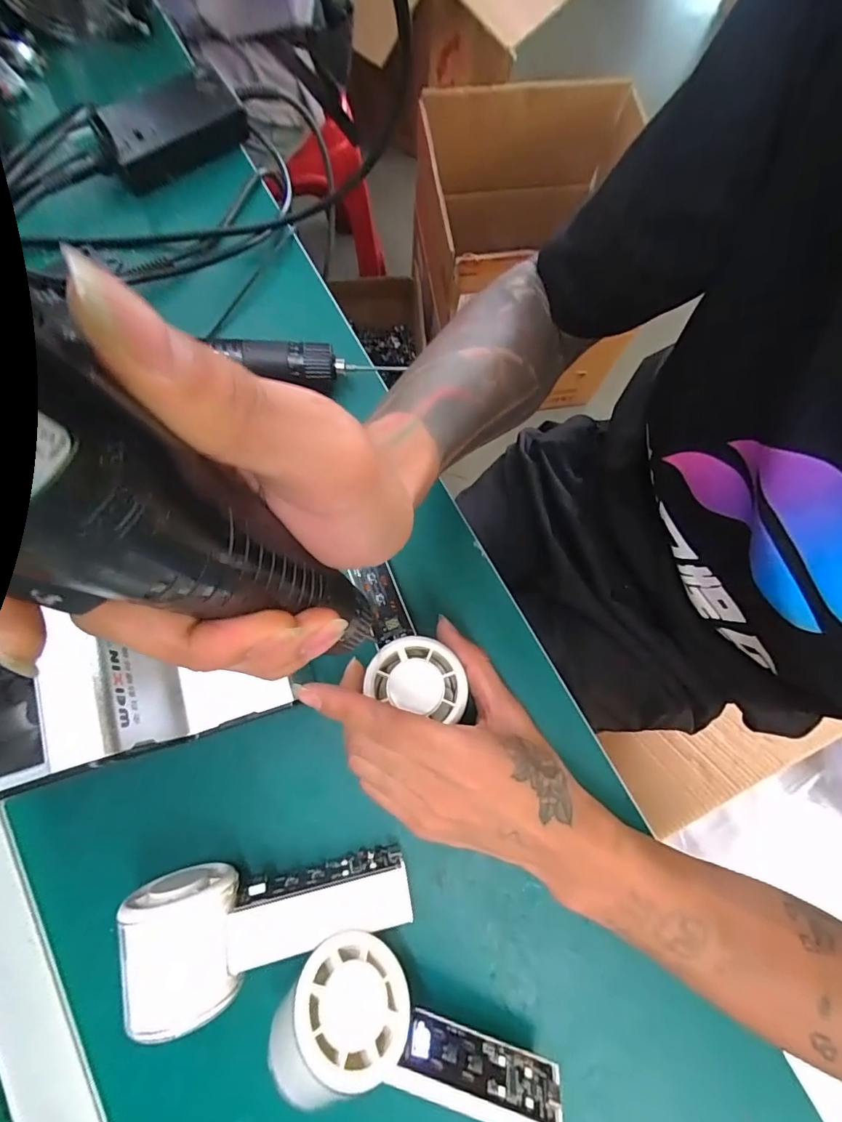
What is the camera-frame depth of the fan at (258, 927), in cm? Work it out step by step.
Opposite edges: (120, 989), (399, 849)
Actual span parallel to the image plane ~ 17.3 cm
Span in pixels = sqrt((399 - 120)**2 + (989 - 849)**2) = 312 px
Focal length ~ 480 px
Depth = focal length * actual span / span in pixels = 480 * 17.3 / 312 = 26.6 cm
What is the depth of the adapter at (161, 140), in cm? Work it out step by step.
Opposite edges: (105, 159), (241, 103)
Actual span parallel to the image plane ~ 12.1 cm
Span in pixels = sqrt((241 - 105)**2 + (159 - 103)**2) = 147 px
Depth = focal length * actual span / span in pixels = 480 * 12.1 / 147 = 39.5 cm
